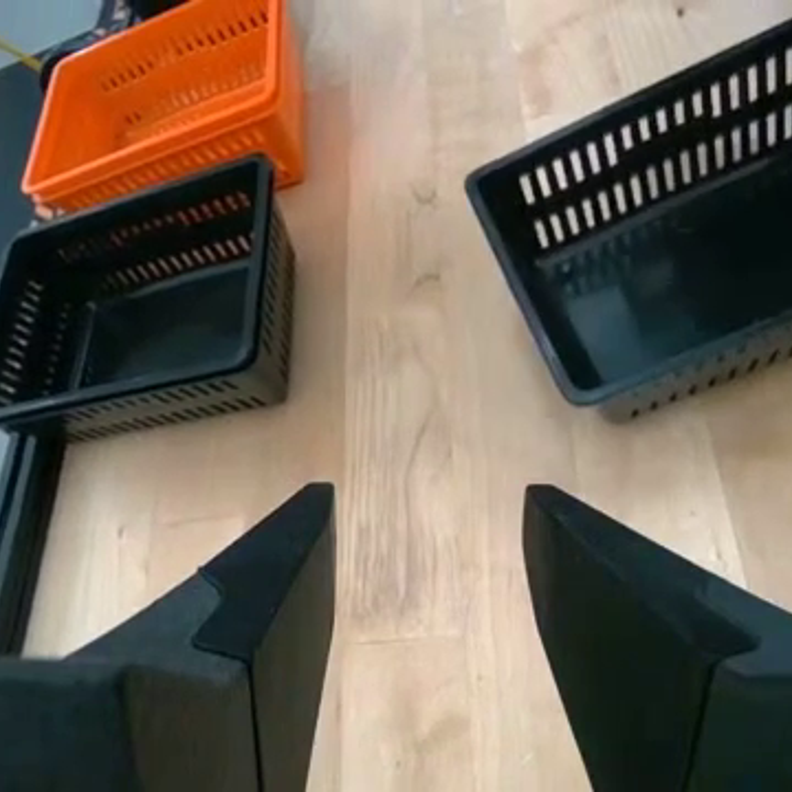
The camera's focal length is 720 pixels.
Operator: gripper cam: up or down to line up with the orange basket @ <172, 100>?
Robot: up
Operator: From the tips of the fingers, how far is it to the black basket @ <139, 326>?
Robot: roughly 31.5 centimeters
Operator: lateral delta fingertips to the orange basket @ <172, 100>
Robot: 13.5 centimeters left
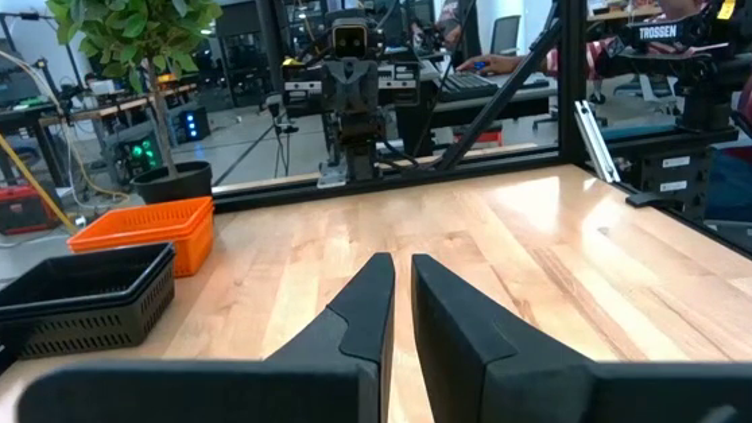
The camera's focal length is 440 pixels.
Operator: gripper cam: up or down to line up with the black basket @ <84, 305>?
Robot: down
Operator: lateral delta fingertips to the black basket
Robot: 26.3 centimeters left
